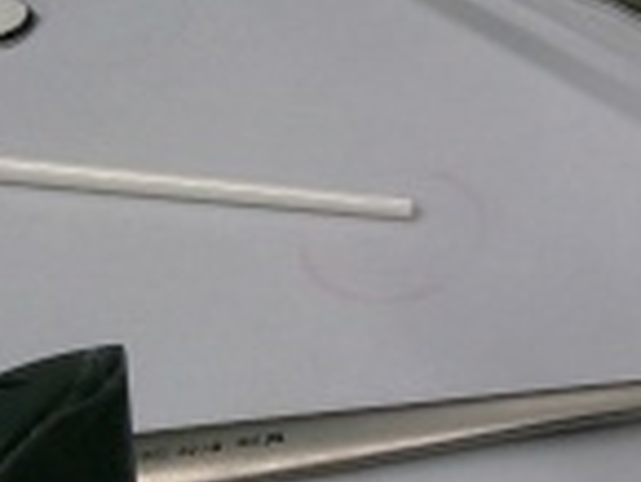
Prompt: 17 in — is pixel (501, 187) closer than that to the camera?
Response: Yes.

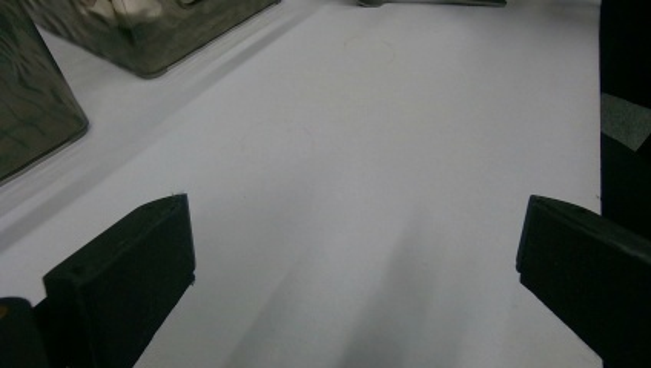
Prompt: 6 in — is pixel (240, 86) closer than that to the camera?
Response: No.

